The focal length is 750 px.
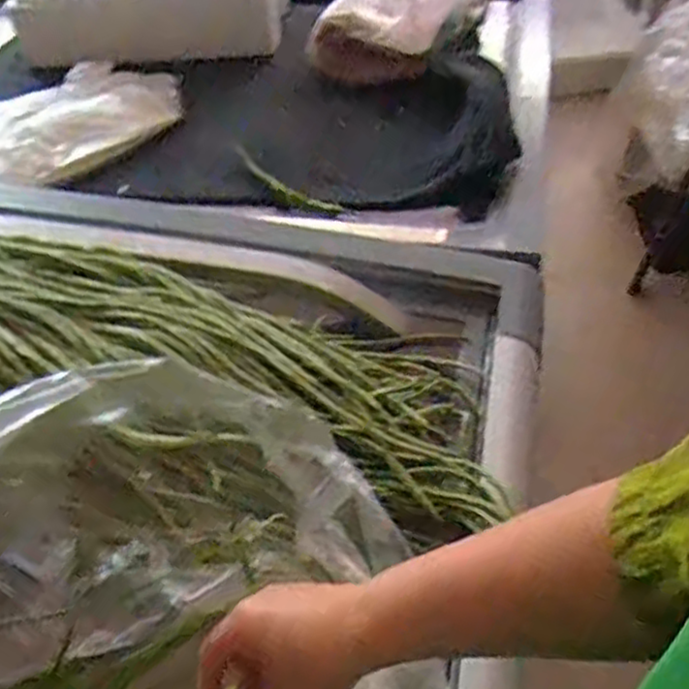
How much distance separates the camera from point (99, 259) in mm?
689

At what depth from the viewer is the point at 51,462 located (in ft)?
1.806

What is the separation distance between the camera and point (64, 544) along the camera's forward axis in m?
0.528

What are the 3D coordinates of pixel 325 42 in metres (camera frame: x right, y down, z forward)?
(-0.029, -0.441, 1.117)

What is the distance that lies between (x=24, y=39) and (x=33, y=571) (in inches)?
39.17

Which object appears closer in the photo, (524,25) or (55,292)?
(55,292)

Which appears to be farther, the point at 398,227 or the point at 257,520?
the point at 398,227

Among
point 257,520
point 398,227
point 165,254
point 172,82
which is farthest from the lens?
point 172,82

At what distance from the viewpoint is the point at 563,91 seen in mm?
2602

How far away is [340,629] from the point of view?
1.294 feet

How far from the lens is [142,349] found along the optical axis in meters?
0.597

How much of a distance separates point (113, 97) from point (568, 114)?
72.11 inches

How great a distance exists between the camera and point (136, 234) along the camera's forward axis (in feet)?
2.413

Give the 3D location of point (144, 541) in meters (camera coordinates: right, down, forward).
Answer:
(-0.143, 0.141, 0.524)

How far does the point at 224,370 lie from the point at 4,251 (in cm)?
25.6

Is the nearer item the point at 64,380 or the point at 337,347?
the point at 64,380

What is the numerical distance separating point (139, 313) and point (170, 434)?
0.400 ft

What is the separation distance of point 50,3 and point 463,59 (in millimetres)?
643

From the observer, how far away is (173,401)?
1.852 feet

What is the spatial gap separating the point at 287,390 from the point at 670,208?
158.0cm

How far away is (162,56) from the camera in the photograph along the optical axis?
121.9 cm

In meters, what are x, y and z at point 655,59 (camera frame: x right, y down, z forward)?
(0.792, -0.724, 1.977)

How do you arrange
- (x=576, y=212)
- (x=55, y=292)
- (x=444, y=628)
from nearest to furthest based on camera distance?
(x=444, y=628), (x=55, y=292), (x=576, y=212)
